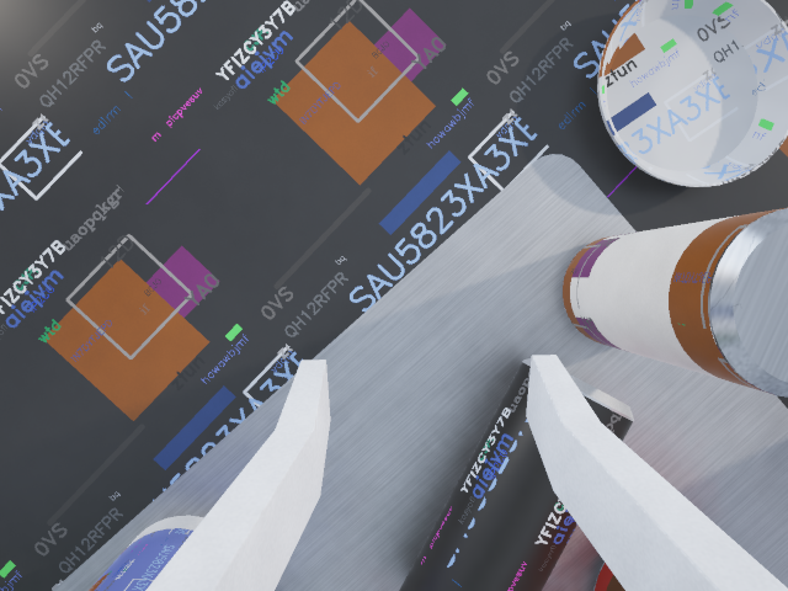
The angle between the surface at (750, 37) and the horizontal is 51 deg.
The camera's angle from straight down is 3 deg.
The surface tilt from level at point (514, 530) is 12 deg.
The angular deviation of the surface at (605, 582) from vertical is 0 deg.
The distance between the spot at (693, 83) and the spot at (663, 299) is 16 cm.
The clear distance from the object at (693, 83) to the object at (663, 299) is 3 cm.
